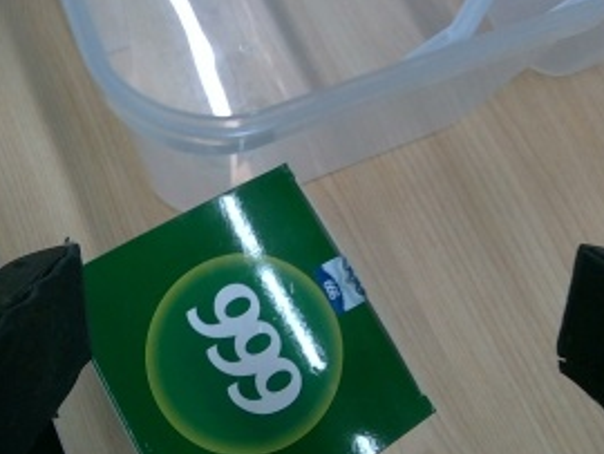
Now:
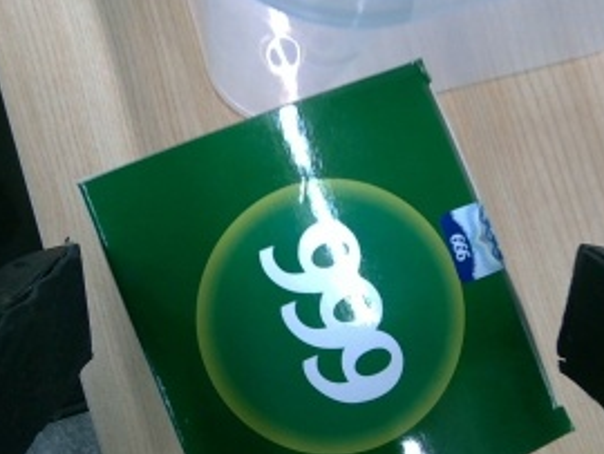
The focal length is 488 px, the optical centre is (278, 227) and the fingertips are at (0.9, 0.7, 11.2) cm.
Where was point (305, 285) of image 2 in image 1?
[222, 332]
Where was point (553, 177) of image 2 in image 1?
[435, 225]
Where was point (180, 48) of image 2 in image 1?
[122, 164]
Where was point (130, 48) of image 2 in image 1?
[82, 170]
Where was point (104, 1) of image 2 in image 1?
[58, 136]
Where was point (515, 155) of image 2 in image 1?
[402, 212]
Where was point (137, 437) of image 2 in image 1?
out of view
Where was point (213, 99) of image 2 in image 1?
[153, 200]
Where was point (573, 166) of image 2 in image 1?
[450, 214]
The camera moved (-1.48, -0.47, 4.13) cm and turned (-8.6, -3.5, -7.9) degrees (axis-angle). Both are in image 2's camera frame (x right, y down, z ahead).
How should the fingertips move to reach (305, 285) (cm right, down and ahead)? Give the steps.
Same point in image 1: (222, 332)
Lens distortion: small
Corrected for the turn = (222, 332) rotated by (8.6, 3.5, 7.9) degrees = (244, 251)
Disparity in x = 244 - 305 = -61 px
Pixels from centre = 244 - 278 = -34 px
Depth = (focal length * move right - pixels from centre * move ahead) / disparity = (488 * (-1.48) - (-34) * 4.13) / (-61) = (-722.24 - (-140.42)) / (-61) = -581.82 / (-61) = 9.5 cm
Right of the camera = (x - centre x) * depth / focal length = (305 - 278) * 9.5 / 488 = 0.5 cm
Down from the camera = (y - centre y) * depth / focal length = (285 - 227) * 9.5 / 488 = 1.1 cm
Offset = (right, down, depth) - fingertips = (0.5, 1.1, 9.5) - (0.9, 0.7, 11.2) = (-0.4, 0.4, -1.7) cm
Between the fingers? yes
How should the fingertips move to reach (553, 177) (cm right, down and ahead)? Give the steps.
Same point in image 1: (435, 225)
Lens distortion: small
Corrected for the turn = (435, 225) rotated by (8.6, 3.5, 7.9) degrees = (474, 175)
Disparity in x = 474 - 553 = -79 px
Pixels from centre = 474 - 278 = 196 px
Depth = (focal length * move right - pixels from centre * move ahead) / disparity = (488 * (-1.48) - 196 * 4.13) / (-79) = (-722.24 - 809.48) / (-79) = -1531.72 / (-79) = 19.4 cm
Right of the camera = (x - centre x) * depth / focal length = (553 - 278) * 19.4 / 488 = 10.9 cm
Down from the camera = (y - centre y) * depth / focal length = (177 - 227) * 19.4 / 488 = -2.0 cm
Offset = (right, down, depth) - fingertips = (10.9, -2.0, 19.4) - (0.9, 0.7, 11.2) = (10.0, -2.7, 8.2) cm
Between the fingers? no
